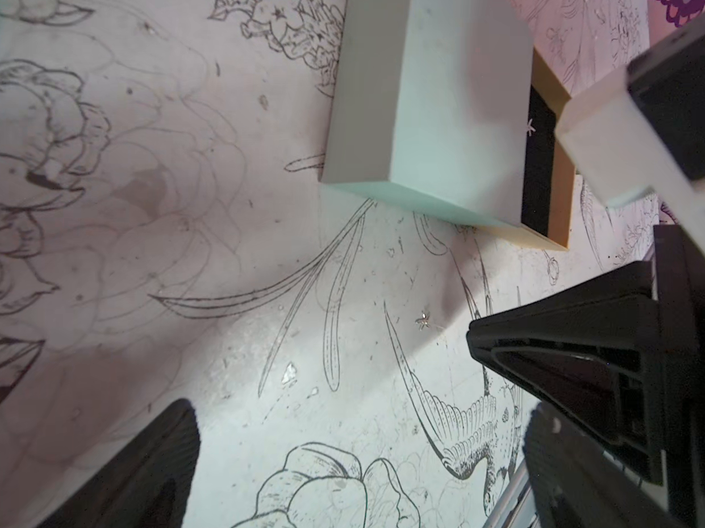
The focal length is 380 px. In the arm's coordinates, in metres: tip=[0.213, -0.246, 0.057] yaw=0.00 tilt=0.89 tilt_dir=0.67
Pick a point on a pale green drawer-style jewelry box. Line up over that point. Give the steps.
Pale green drawer-style jewelry box: pixel (428, 78)
Spot straight below the gripper: (264, 369)
Gap right in the image ≈ 0.041 m
Gap up in the image ≈ 0.093 m
Image right, in the arm's axes = (cos(yaw), sin(yaw)) = (cos(0.00), sin(0.00)) = (1.000, 0.000)
Image up, in the arm's axes = (-sin(yaw), cos(yaw)) = (0.000, 1.000)
Move = gap right × image right + gap up × image up = 0.041 × (1.000, 0.000) + 0.093 × (0.000, 1.000) = (0.041, 0.093) m
Target = tip + move = (0.213, -0.246) + (0.041, 0.093) = (0.254, -0.153) m
Length of the move = √(0.041² + 0.093²) = 0.102 m
Lined up before the move (within 0.02 m)? 0.102 ≥ 0.02, so no
